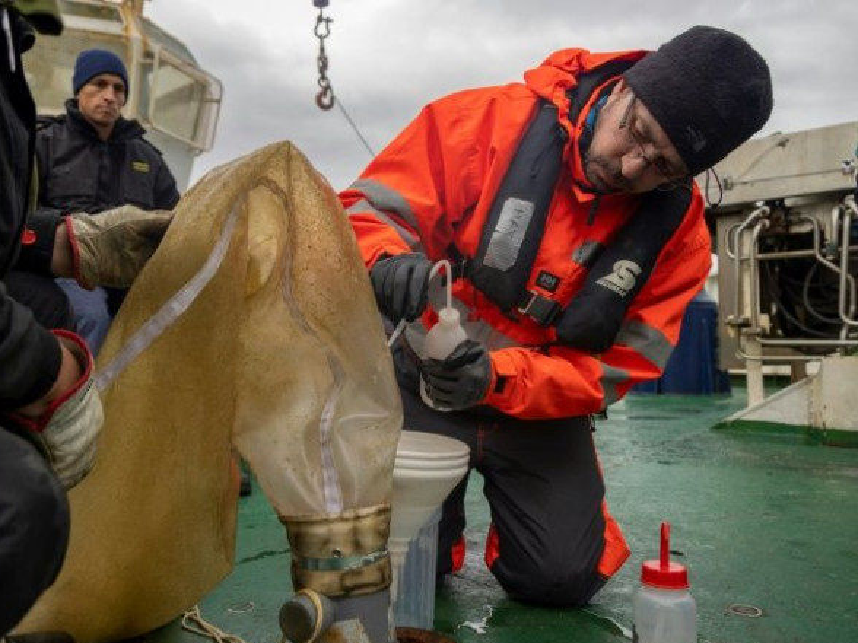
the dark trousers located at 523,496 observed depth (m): 2.12
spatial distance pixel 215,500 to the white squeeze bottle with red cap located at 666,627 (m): 0.72
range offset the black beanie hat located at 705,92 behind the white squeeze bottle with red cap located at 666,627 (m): 0.26
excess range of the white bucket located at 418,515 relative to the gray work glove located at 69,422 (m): 0.41
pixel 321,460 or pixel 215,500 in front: pixel 321,460
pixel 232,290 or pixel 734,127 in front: pixel 232,290
